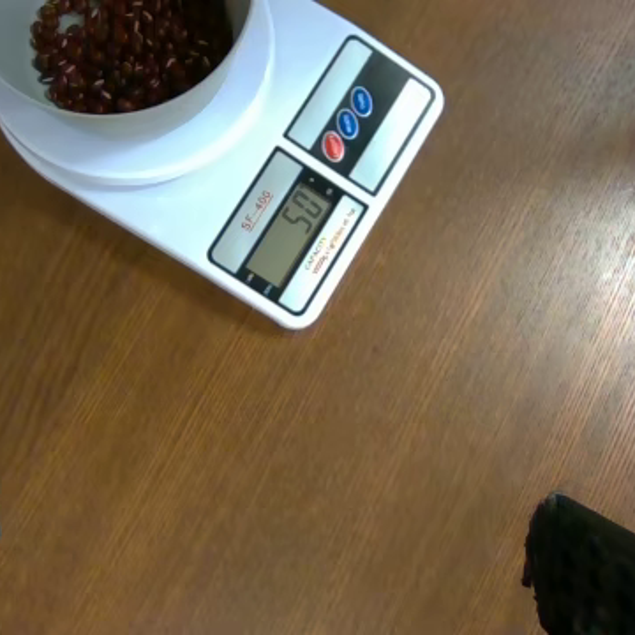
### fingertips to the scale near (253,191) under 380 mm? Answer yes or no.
yes

